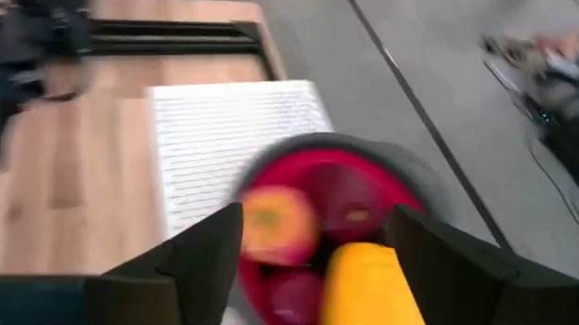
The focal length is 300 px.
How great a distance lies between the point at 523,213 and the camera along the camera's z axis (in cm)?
173.8

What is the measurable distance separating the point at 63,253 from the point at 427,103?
7.006 ft

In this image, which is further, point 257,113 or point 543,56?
point 543,56

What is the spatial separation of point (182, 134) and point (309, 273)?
36.1cm

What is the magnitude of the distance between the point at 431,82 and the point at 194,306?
96.23 inches

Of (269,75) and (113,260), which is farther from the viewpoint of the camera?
(269,75)

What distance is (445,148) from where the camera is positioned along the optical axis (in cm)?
187.1

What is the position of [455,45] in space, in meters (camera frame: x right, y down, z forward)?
(1.391, -0.974, 2.524)

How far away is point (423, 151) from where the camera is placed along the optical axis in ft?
5.950

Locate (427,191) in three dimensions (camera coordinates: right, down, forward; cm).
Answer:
(12.7, 2.7, 28.0)

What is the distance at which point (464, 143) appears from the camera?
1.937 meters

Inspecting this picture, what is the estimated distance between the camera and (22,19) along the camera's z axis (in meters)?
0.454

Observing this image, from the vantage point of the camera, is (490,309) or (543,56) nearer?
(490,309)

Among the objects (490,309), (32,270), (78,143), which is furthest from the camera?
(78,143)

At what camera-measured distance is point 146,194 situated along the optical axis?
0.427 metres

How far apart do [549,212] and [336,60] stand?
1595 mm

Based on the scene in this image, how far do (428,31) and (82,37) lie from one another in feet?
8.814

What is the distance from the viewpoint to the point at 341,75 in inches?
77.66

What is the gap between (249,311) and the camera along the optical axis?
0.196m

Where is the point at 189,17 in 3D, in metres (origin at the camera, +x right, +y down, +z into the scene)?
(-0.208, -0.301, 0.626)

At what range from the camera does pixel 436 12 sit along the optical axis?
2.717m

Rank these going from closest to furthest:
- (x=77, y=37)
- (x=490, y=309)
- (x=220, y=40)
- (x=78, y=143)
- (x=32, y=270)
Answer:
(x=490, y=309)
(x=32, y=270)
(x=78, y=143)
(x=77, y=37)
(x=220, y=40)

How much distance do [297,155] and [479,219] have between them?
175.3cm
